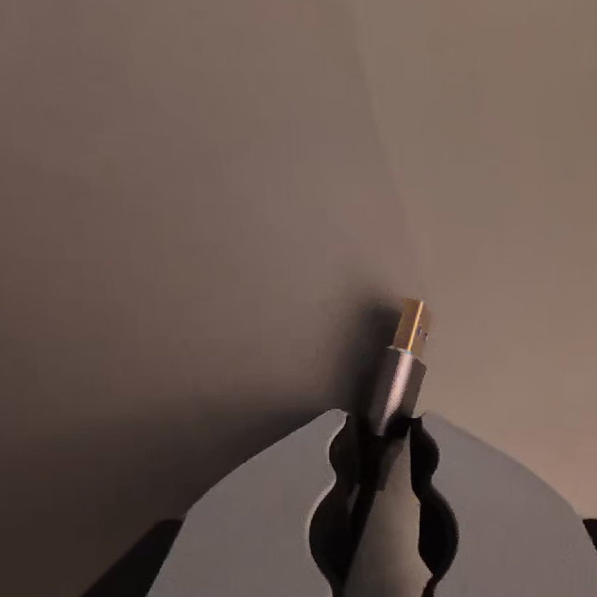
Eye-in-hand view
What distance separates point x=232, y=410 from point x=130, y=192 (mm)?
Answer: roughly 52 mm
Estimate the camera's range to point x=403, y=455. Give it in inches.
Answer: roughly 5.7 in
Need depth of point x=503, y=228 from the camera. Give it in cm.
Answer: roughly 16.0 cm
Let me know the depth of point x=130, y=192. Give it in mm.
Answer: roughly 150 mm
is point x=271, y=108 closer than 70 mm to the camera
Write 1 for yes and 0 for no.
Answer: 0
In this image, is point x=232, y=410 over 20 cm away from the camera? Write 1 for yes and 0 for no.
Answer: 0
